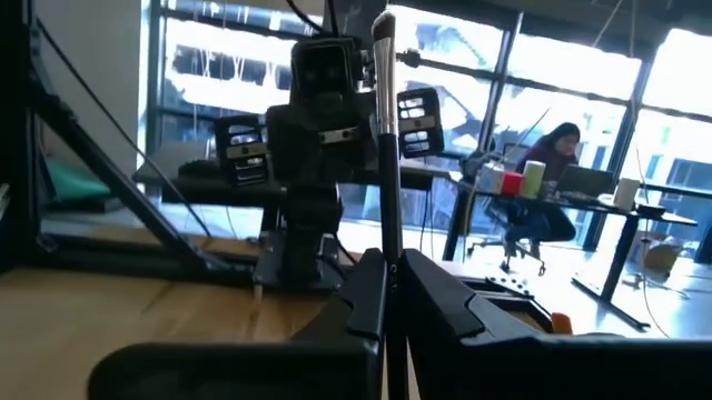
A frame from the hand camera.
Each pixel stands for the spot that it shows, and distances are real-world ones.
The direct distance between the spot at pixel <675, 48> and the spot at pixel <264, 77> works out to 4.03m.
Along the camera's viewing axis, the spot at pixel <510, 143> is 3.51m out.
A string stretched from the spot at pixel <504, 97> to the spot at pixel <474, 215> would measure 1.18m.
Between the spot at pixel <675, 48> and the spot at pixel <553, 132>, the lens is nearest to the spot at pixel <553, 132>.
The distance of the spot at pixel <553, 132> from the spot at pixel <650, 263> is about 1.98m.
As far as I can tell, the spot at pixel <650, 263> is 3.50m from the camera.
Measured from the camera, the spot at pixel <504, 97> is 3.49m away.
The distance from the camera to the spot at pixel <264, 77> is 3.25m.
